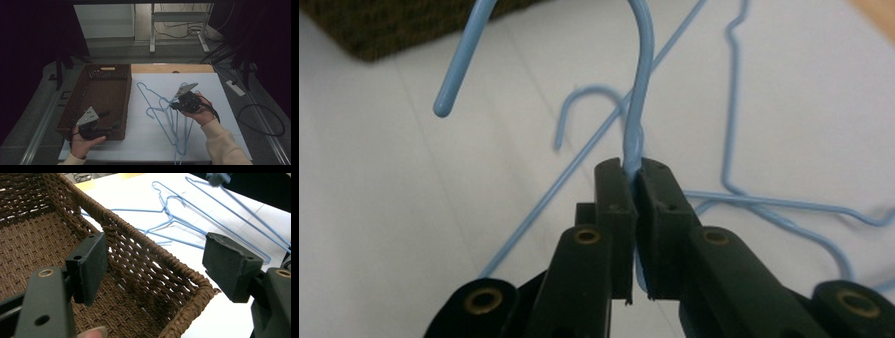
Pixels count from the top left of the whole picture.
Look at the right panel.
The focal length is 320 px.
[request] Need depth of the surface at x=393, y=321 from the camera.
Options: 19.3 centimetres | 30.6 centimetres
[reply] 19.3 centimetres
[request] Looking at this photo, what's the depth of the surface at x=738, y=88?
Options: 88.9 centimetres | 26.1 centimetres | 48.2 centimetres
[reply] 26.1 centimetres
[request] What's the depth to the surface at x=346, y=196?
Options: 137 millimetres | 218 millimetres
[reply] 218 millimetres
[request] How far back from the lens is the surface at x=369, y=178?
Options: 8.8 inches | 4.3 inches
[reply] 8.8 inches
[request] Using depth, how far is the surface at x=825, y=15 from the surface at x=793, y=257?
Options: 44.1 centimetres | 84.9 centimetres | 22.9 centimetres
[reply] 22.9 centimetres
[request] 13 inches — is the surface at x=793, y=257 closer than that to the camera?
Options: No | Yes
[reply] Yes
